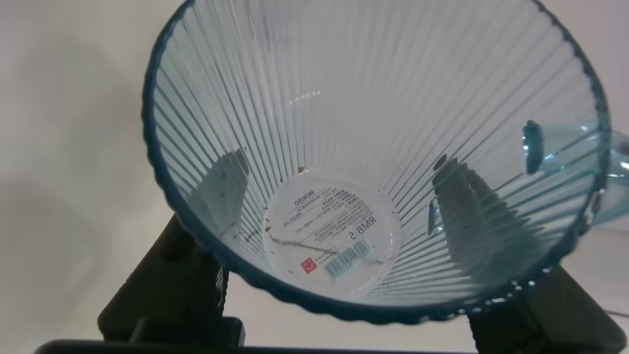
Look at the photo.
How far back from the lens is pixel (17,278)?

Looks like 0.200 m.

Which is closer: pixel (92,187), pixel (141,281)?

Pixel (141,281), it seems.

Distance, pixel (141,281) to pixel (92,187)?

Best guess: 0.218 m.

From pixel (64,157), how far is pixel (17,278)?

I get 0.081 m.

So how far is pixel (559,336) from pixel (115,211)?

About 0.302 m apart.

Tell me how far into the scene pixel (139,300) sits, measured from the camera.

Pixel (139,300) sits about 0.068 m away.

